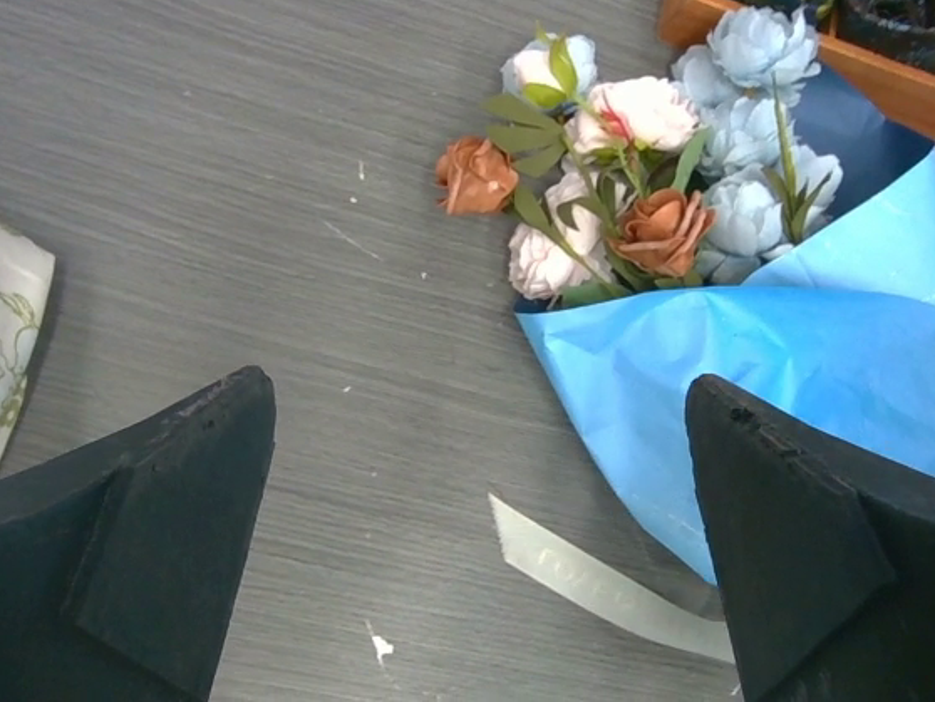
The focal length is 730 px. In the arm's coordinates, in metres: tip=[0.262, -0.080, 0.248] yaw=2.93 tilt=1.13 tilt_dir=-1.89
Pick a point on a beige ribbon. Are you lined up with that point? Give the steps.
Beige ribbon: pixel (555, 563)
Where the gripper would land, going straight down: (380, 446)
Offset right in the picture ≈ 0.092 m
Offset up in the picture ≈ -0.059 m
Picture right, in the arm's axes = (cos(yaw), sin(yaw)) = (cos(2.93), sin(2.93)) = (-0.978, 0.210)
Picture up, in the arm's axes = (-sin(yaw), cos(yaw)) = (-0.210, -0.978)
Move = offset right × picture right + offset up × picture up = 0.092 × (-0.978, 0.210) + (-0.059) × (-0.210, -0.978) = (-0.078, 0.077) m
Target = tip + move = (0.262, -0.080) + (-0.078, 0.077) = (0.184, -0.003) m
Length of the move = √((-0.078)² + 0.077²) = 0.110 m
Lined up (within 0.02 m)? 0.110 ≥ 0.02, so no
